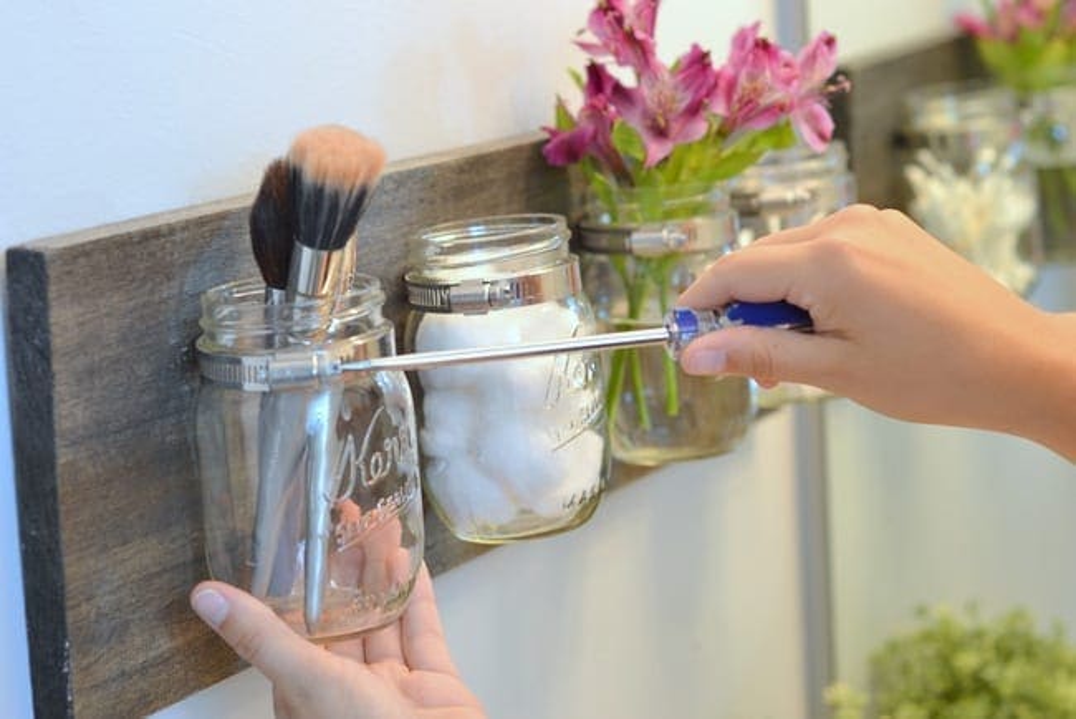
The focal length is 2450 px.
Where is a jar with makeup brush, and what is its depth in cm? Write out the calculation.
Pixel: (307, 458)
Opposite edges: (260, 285), (343, 636)
Apparent size = √((343 − 260)² + (636 − 285)²) = 361 px
True size ≈ 13.0 cm
Distance = focal length × true size / apparent size = 2450 × 13.0 / 361 = 88.2 cm
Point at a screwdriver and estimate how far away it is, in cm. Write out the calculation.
Pixel: (658, 335)
Opposite edges: (333, 368), (807, 312)
Apparent size = √((807 − 333)² + (368 − 312)²) = 477 px
True size ≈ 17.9 cm
Distance = focal length × true size / apparent size = 2450 × 17.9 / 477 = 91.9 cm
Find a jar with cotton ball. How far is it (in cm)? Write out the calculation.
Pixel: (507, 406)
Opposite edges: (487, 217), (523, 535)
Apparent size = √((523 − 487)² + (535 − 217)²) = 320 px
True size ≈ 12.5 cm
Distance = focal length × true size / apparent size = 2450 × 12.5 / 320 = 95.7 cm
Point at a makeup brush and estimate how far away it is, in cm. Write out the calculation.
Pixel: (321, 274)
Opposite edges: (312, 632), (331, 125)
Apparent size = √((331 − 312)² + (632 − 125)²) = 507 px
True size ≈ 17.7 cm
Distance = focal length × true size / apparent size = 2450 × 17.7 / 507 = 85.5 cm
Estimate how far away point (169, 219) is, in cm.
88.4
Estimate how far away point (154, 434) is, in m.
0.89
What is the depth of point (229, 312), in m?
0.88
